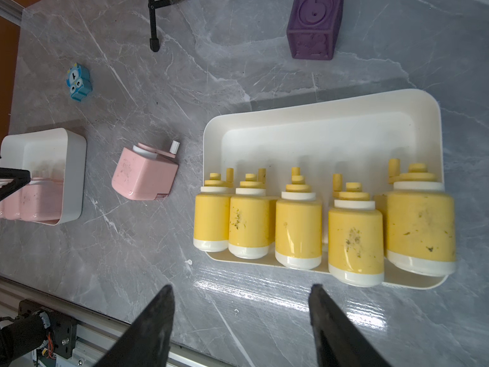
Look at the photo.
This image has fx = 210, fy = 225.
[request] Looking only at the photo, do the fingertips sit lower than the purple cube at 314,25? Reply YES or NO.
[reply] YES
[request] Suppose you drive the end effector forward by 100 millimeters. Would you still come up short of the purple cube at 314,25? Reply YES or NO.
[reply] YES
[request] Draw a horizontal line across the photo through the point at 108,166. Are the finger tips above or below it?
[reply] below
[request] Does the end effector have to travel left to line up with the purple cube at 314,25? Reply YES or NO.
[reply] NO
